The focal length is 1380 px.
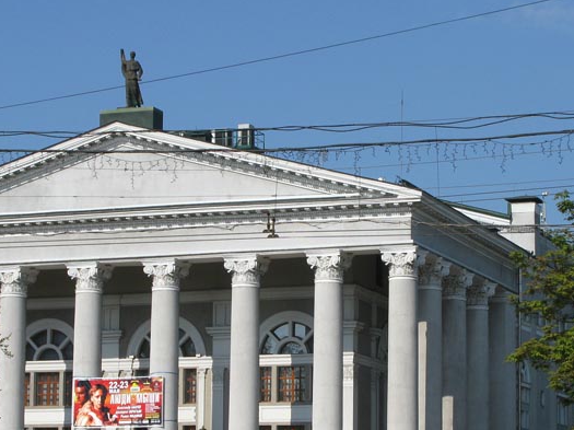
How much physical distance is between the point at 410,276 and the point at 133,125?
591 inches

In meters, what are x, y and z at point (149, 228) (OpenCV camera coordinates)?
(-6.43, 0.61, 64.35)

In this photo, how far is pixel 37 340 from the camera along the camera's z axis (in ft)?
241

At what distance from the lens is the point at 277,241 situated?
61.0 m

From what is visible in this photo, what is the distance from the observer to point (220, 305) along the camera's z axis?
6953 centimetres

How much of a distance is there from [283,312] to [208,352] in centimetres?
447

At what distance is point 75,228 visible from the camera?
215ft

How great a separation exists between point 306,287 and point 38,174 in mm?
14104

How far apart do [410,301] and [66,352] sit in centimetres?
2223

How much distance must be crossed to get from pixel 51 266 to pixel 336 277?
14.8 m

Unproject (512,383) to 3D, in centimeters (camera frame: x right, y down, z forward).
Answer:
(1139, 851, 6955)

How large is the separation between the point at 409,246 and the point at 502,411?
1362 centimetres

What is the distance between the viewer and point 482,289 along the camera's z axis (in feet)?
222

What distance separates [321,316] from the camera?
195 feet

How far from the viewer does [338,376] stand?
58747 millimetres

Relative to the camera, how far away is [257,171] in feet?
203

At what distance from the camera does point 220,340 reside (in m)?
69.1

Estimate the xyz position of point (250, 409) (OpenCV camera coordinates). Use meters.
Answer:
(-1.57, 8.49, 59.90)
